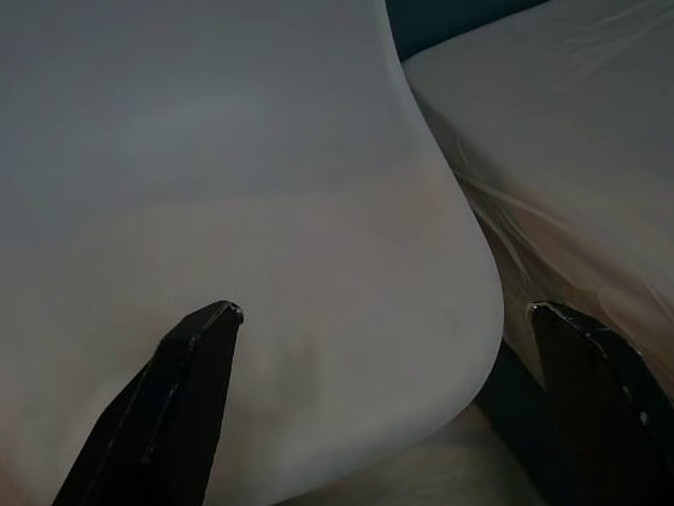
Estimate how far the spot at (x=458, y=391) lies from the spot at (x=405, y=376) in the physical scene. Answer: 4.8cm
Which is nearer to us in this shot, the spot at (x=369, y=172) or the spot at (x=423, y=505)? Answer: the spot at (x=369, y=172)
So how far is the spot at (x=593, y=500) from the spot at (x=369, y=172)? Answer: 44.5cm
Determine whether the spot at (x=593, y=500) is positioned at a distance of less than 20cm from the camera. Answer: yes
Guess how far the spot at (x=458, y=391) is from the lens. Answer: 41.0cm
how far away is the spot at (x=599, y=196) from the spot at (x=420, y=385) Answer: 29.2cm
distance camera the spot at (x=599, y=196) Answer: 51.4cm
